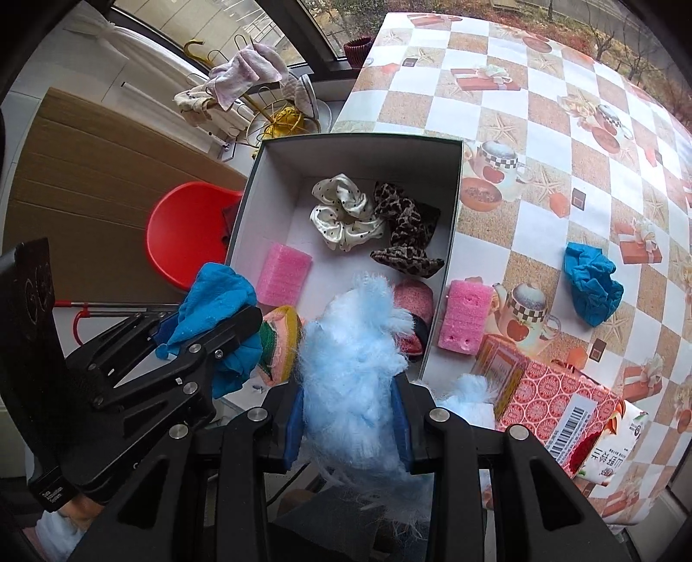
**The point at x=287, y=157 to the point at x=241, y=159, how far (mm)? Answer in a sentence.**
Measured in 3D, the distance from the point at x=287, y=157 to the point at x=241, y=159 is 1083 millimeters.

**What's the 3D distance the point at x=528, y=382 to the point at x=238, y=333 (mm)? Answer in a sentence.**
From the point at x=528, y=382 to the point at x=238, y=333 it is 161 millimeters.

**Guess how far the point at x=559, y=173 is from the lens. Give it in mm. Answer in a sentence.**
The distance from the camera to the point at x=559, y=173 is 222 millimeters.

